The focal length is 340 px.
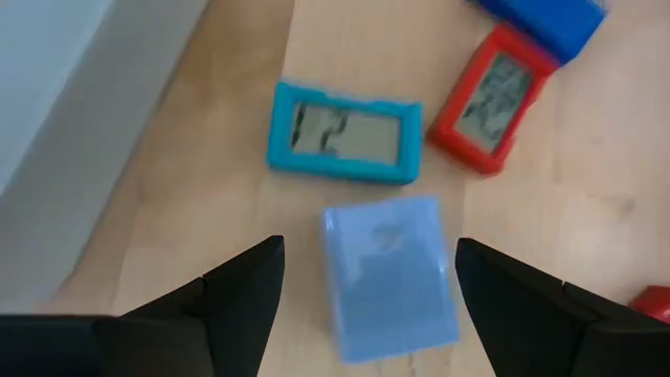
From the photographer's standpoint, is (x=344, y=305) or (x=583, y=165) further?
(x=583, y=165)

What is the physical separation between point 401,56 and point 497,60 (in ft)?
0.15

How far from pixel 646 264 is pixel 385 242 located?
0.15 metres

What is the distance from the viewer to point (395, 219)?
12.1 centimetres

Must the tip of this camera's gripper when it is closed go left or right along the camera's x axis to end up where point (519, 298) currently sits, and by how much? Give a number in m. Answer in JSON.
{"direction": "right", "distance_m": 0.030}

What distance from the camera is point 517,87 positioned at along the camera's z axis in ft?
0.52

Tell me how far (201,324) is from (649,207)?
0.22 meters

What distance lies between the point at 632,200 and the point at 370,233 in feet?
0.50

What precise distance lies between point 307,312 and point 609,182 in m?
0.17

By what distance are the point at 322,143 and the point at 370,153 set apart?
20mm

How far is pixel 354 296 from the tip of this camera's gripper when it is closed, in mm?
18

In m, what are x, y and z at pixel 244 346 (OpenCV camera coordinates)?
(-0.021, 0.034, 0.075)

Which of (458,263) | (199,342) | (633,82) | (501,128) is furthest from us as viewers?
(633,82)

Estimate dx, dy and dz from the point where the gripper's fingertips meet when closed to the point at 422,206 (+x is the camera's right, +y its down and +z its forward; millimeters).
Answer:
(21, -14, 14)

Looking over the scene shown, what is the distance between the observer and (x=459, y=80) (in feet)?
0.54

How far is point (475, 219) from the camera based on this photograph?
0.16 metres

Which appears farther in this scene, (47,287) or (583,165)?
(583,165)

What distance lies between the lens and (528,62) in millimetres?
158

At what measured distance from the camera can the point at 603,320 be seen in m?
0.06

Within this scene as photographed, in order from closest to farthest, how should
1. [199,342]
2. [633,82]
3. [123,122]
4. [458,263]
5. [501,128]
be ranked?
[199,342] < [458,263] < [123,122] < [501,128] < [633,82]

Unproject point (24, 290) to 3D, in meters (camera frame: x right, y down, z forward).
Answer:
(-0.110, 0.034, 0.118)

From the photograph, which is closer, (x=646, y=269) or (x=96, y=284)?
(x=96, y=284)

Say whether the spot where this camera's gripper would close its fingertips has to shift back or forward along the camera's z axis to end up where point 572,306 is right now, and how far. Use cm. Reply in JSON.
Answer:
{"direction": "back", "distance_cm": 4.7}

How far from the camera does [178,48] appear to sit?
0.14 metres

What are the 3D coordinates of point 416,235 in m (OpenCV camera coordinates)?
(0.028, 0.015, 0.121)

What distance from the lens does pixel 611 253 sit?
0.17 meters

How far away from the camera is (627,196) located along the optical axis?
0.570 feet
